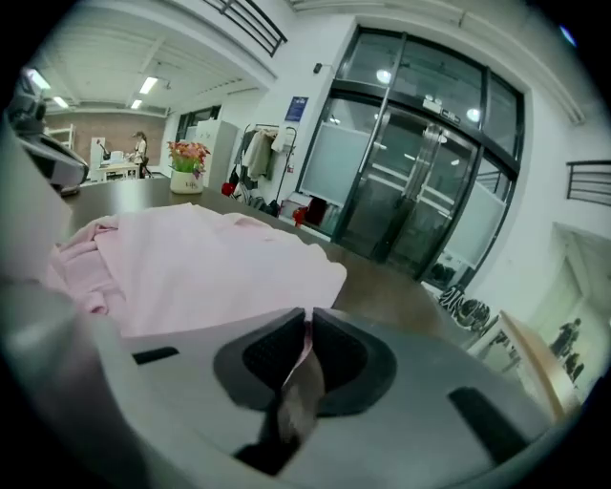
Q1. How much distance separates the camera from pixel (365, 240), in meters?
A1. 2.241 m

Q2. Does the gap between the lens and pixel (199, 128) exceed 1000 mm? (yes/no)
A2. Yes

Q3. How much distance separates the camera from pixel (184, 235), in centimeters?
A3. 21.1 cm

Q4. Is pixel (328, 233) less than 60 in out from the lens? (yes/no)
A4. No

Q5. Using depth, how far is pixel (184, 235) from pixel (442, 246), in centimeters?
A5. 273.4 cm

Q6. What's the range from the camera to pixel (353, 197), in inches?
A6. 83.1 in

